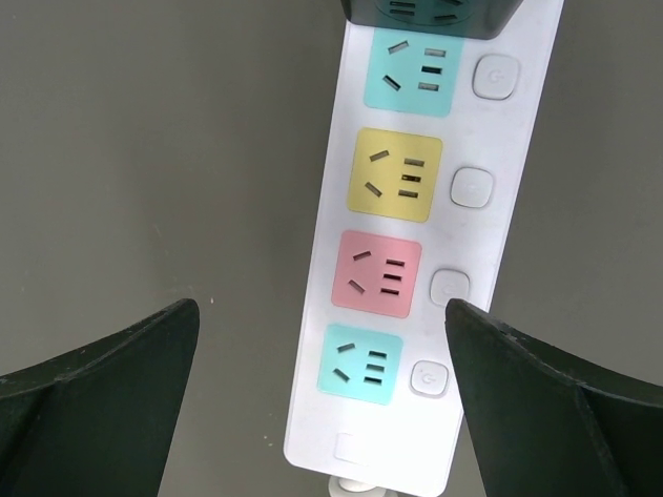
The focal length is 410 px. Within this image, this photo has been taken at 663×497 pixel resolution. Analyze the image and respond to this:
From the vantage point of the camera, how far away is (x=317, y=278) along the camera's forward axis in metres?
0.179

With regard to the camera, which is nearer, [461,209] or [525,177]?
[461,209]

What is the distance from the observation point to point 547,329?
19.7 cm

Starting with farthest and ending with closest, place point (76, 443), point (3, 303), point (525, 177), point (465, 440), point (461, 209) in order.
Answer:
point (3, 303) → point (465, 440) → point (525, 177) → point (461, 209) → point (76, 443)

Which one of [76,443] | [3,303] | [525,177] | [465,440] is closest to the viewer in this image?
[76,443]

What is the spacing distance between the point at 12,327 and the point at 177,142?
15.5 cm

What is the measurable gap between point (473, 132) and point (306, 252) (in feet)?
0.314

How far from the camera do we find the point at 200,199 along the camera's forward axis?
0.211 meters

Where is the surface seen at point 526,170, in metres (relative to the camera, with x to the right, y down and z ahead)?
(0.088, -0.035, 0.185)

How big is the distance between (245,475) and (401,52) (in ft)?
0.772

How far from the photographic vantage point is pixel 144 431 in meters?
0.105

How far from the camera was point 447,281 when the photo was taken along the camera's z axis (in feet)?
0.552

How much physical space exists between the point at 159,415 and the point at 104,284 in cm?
14.2

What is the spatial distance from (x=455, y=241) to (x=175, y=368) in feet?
0.369

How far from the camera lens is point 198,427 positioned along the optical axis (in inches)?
9.29

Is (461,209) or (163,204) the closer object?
(461,209)

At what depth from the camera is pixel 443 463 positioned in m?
0.183

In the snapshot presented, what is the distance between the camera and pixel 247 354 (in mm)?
223

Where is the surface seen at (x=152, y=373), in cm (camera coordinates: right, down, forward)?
(-4.8, 3.3, 10.9)

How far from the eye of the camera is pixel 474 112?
0.156 metres

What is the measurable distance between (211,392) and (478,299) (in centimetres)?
15.4

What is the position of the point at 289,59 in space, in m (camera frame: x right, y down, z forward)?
(-0.020, -0.088, 0.192)
